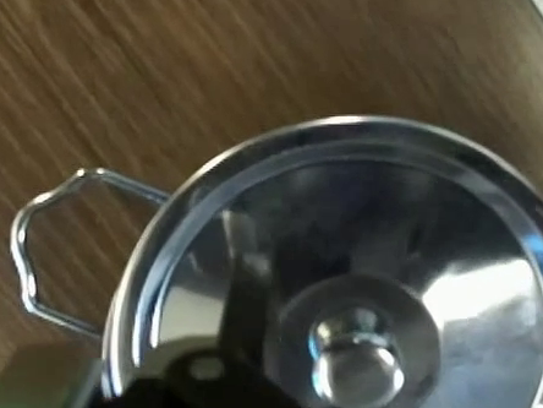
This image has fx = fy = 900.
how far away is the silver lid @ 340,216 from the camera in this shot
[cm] 19.2 cm
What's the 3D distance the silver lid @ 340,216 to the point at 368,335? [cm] 2.6 cm
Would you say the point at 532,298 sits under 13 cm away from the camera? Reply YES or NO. NO
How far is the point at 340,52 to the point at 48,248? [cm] 8.2 cm
